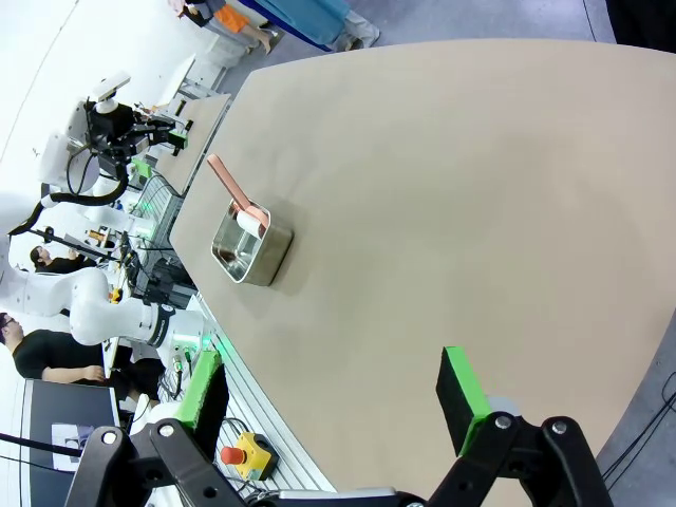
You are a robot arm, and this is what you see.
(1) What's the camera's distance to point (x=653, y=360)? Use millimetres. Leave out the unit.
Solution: 224
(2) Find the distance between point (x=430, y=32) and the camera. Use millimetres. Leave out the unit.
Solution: 1835
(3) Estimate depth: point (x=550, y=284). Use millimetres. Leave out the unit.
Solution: 309
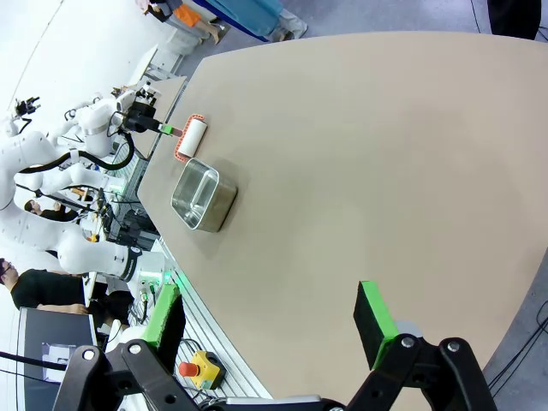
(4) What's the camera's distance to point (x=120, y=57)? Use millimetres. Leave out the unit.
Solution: 4387
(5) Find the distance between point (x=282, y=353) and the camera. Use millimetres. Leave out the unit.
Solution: 419
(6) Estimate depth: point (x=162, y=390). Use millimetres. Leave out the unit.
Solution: 75
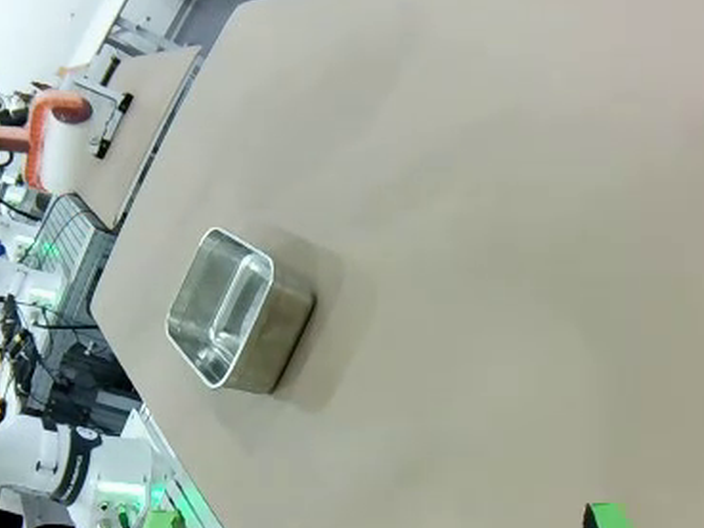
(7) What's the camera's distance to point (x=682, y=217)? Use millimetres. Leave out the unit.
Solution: 375
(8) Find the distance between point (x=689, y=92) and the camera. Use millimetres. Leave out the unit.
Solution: 402
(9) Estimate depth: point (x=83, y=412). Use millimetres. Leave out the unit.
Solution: 2285
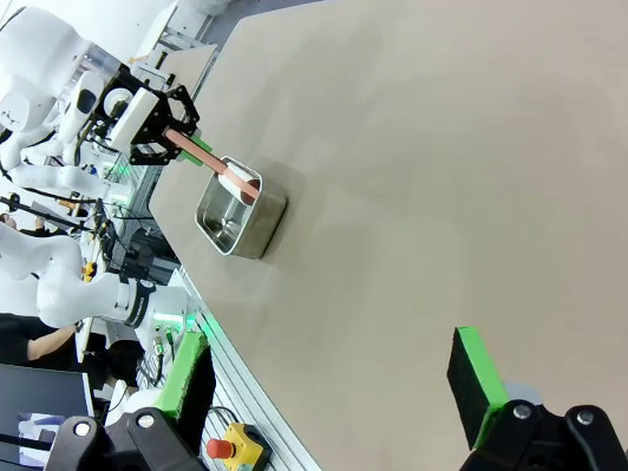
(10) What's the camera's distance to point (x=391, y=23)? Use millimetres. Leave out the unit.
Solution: 576
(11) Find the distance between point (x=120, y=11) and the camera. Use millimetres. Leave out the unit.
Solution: 4429
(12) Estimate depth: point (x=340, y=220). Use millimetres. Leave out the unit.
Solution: 525
